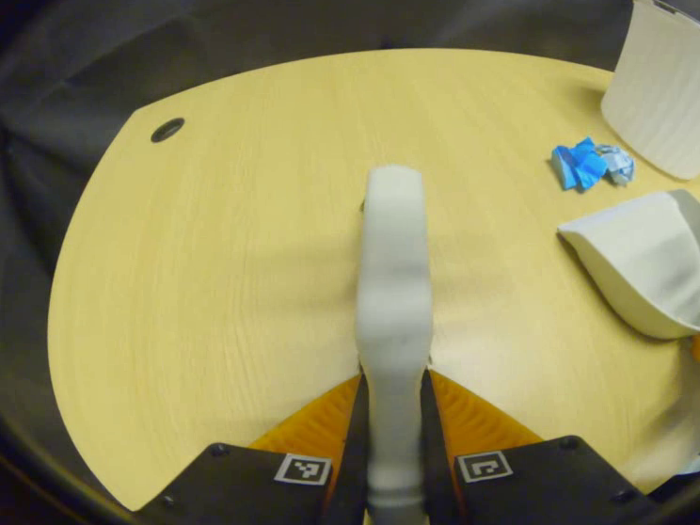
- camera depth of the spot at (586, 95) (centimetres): 30.5
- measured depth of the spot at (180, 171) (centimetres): 28.8
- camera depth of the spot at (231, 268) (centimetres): 22.5
